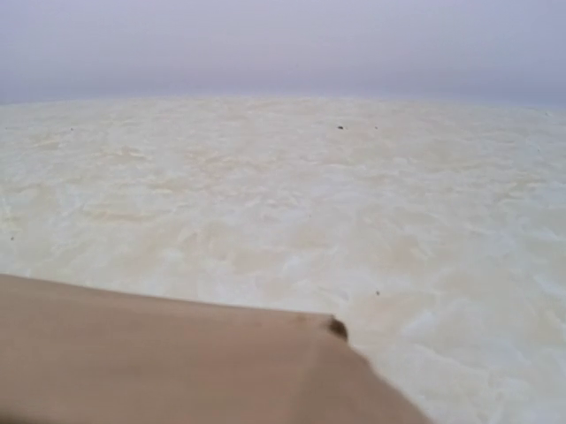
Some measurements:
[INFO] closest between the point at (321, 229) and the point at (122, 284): The point at (122, 284)
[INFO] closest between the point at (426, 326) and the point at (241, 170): The point at (426, 326)
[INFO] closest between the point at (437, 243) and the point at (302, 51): The point at (437, 243)
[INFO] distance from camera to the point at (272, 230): 29.8 centimetres
